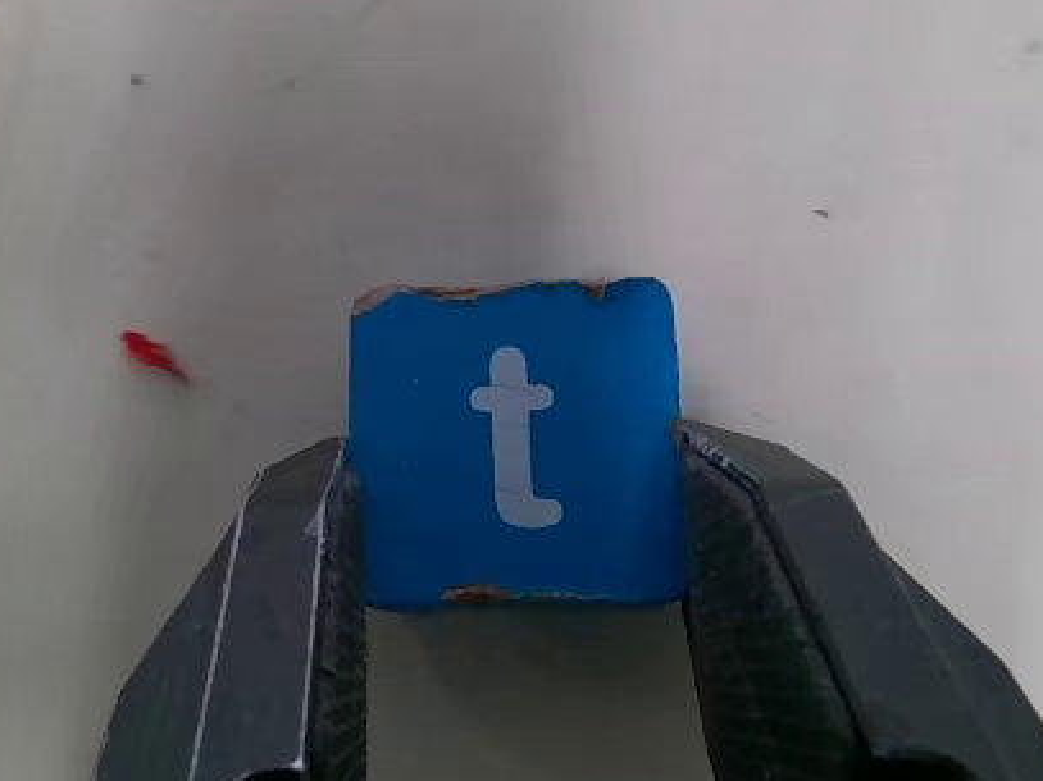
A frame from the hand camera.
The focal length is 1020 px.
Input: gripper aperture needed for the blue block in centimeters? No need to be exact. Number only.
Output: 3
